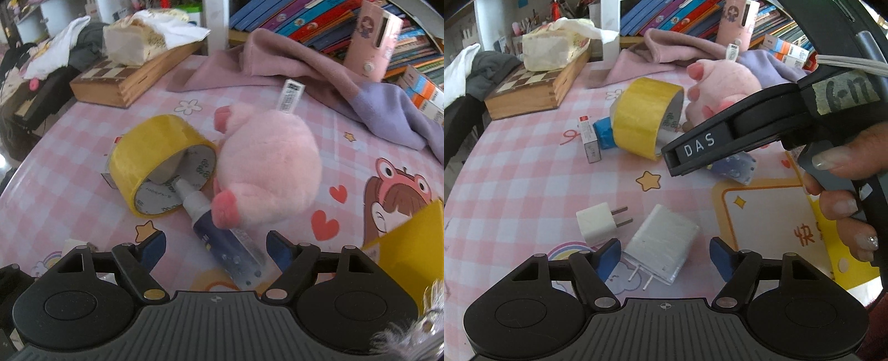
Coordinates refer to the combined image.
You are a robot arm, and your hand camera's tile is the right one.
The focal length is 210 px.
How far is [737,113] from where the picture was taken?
8.6 centimetres

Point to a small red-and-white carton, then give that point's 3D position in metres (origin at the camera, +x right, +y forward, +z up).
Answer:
(590, 138), at (-0.080, 0.201, 0.055)

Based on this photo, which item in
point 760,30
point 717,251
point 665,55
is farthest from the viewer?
point 760,30

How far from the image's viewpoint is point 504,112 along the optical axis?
25.2 cm

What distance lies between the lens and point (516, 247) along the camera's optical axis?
0.504 ft

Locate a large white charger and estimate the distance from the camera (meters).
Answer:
(663, 244), 0.149 meters

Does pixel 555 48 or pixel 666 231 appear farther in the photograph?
pixel 555 48

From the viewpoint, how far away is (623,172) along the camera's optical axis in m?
0.216

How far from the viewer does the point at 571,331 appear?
0.044 meters

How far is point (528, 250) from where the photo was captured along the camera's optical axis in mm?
155

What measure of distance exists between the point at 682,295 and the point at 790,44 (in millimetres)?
632

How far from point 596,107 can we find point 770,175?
0.866 feet

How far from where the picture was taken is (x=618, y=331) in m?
0.047

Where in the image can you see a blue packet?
[603, 132]

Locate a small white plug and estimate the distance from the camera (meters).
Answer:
(596, 226), 0.153 meters

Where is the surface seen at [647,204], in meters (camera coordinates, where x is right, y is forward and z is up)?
(-0.019, 0.197, -0.012)

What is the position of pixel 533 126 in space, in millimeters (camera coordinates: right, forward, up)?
(-198, 250, 95)

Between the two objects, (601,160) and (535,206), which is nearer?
(535,206)

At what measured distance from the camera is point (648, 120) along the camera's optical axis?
0.167 meters

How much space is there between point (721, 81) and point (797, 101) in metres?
0.125

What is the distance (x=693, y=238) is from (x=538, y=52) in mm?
351
